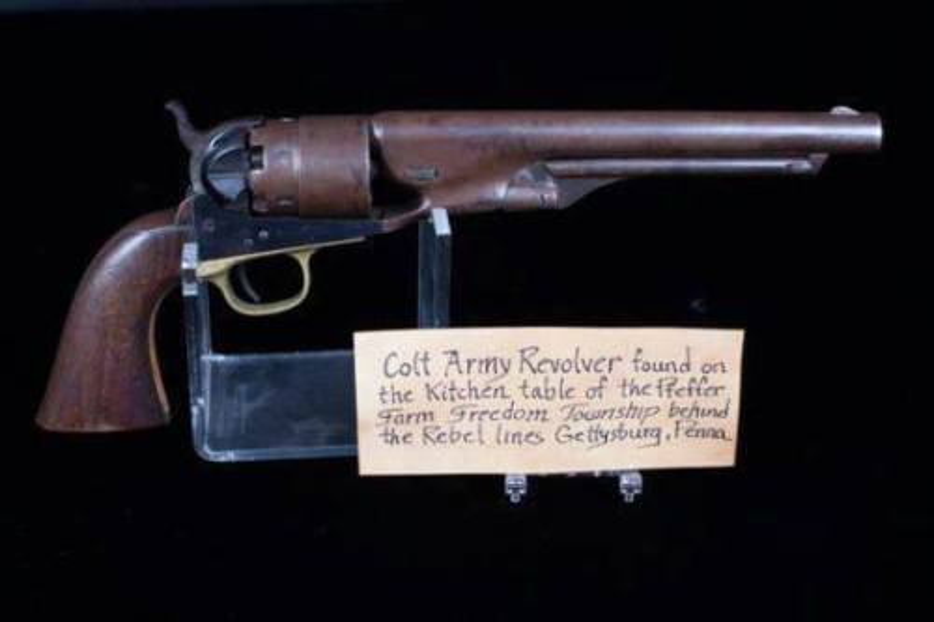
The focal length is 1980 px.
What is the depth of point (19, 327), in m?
0.910
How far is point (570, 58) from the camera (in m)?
0.908
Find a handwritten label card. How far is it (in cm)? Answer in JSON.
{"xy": [546, 400], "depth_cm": 77.7}
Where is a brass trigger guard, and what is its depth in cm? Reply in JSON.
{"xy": [262, 309], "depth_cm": 84.1}
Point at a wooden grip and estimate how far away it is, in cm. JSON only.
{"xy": [116, 335], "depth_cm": 81.9}
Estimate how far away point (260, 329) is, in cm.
94.6
